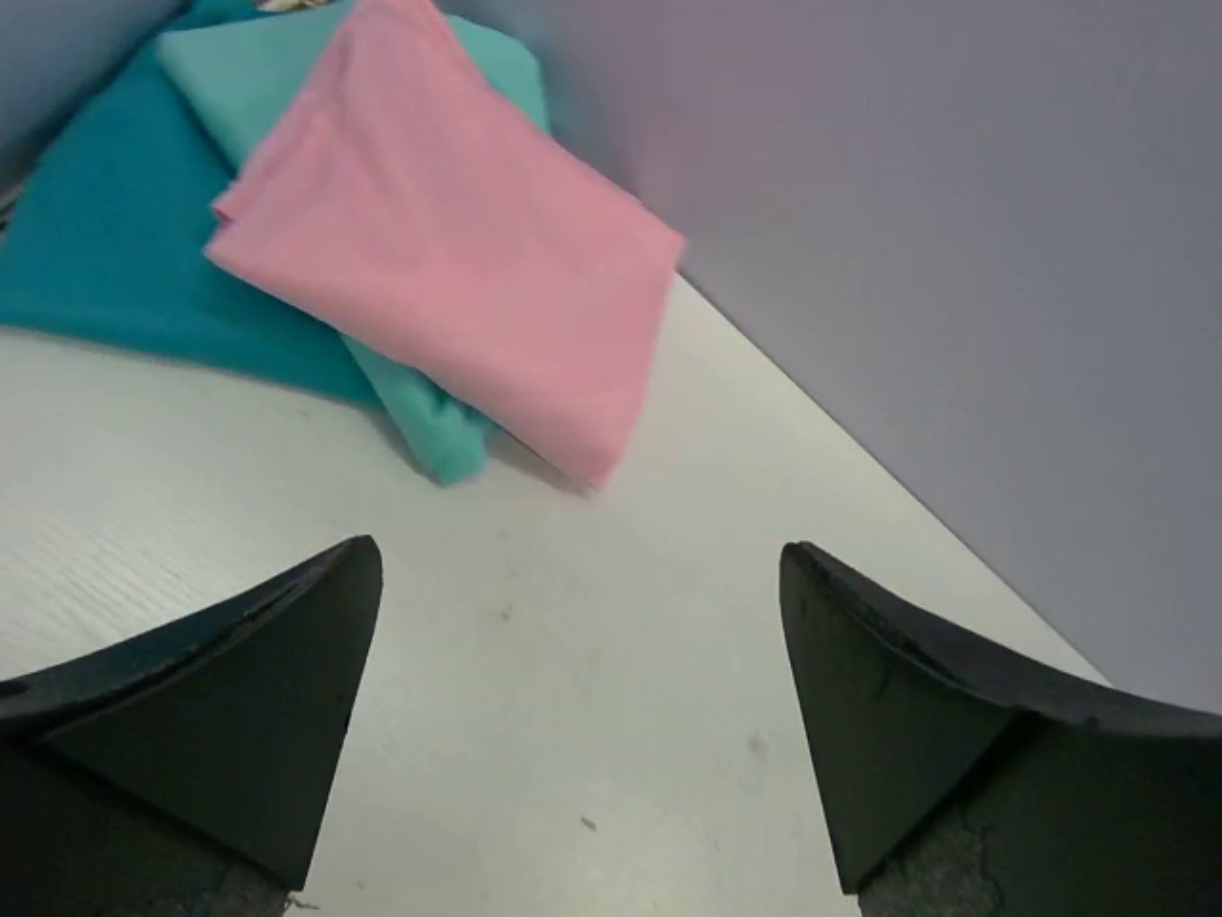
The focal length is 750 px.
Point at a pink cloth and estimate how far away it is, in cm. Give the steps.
Location: (405, 209)
Endpoints: (288, 112), (655, 332)
Size in the image = sqrt((655 - 288)**2 + (332 - 112)**2) = 428 px
Actual size ~ 21.3 cm
Distance = focal length * actual size / size in the image = 750 * 21.3 / 428 = 37.3 cm
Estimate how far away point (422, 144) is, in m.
0.358
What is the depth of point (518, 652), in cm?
41.5
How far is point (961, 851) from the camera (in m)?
0.074
